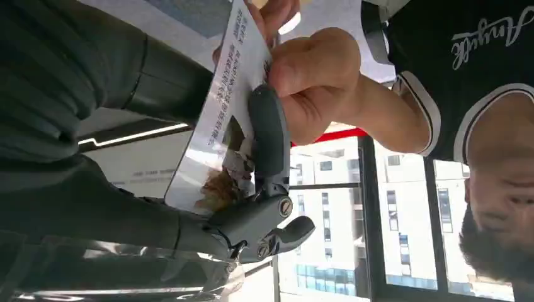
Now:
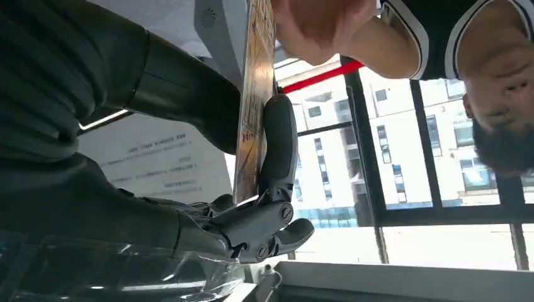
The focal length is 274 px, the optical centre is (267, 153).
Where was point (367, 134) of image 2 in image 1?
[374, 197]
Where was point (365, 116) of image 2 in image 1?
[374, 180]
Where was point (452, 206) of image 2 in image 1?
[459, 293]
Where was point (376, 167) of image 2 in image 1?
[379, 232]
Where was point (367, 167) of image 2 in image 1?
[370, 231]
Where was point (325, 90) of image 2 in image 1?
[338, 147]
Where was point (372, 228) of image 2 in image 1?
[368, 299]
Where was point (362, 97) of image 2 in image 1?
[373, 160]
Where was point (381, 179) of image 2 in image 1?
[383, 246]
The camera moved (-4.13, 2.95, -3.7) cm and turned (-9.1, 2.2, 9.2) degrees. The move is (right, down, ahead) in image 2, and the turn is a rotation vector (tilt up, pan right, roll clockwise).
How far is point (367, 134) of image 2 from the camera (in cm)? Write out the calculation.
Same point in image 1: (374, 197)
Lens distortion: small
Without the rotation = (374, 197) rotated by (9.1, -2.2, -9.2) degrees = (363, 137)
Disparity in x = 363 − 367 = -4 px, too small to triangulate
Depth by eye ≈ 303.2 cm
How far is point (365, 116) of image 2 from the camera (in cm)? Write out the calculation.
Same point in image 1: (374, 180)
Lens distortion: small
Without the rotation = (374, 180) rotated by (9.1, -2.2, -9.2) degrees = (362, 120)
Disparity in y = 120 − 116 = 4 px, too small to triangulate
Depth by eye ≈ 303.4 cm
